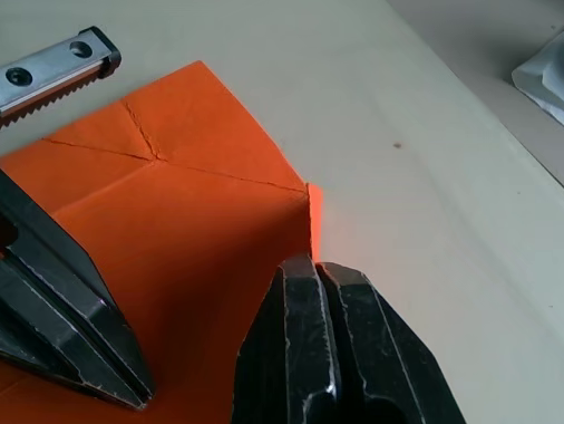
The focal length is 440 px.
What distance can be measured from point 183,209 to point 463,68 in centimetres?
17.1

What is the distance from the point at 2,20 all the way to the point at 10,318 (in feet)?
0.517

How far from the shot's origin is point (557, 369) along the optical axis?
0.466 ft

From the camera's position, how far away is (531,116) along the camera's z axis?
21.5 cm

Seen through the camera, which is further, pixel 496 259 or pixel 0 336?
pixel 496 259

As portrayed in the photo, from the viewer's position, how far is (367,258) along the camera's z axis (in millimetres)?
152

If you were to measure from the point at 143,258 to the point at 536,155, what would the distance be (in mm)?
177

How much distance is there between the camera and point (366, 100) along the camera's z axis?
20.4 cm

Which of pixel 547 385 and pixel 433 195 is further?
pixel 433 195

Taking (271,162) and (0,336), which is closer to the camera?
(0,336)

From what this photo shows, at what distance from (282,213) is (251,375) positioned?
9.0 centimetres

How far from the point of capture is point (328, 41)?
22.7 centimetres

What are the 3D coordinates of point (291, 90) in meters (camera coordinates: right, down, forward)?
(0.004, -0.054, 0.197)

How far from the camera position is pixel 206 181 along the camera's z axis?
15.3 centimetres

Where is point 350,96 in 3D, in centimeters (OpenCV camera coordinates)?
(3.2, -5.4, 20.4)

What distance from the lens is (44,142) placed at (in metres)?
0.156

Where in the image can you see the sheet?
(312,215)

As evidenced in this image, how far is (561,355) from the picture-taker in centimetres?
14.5
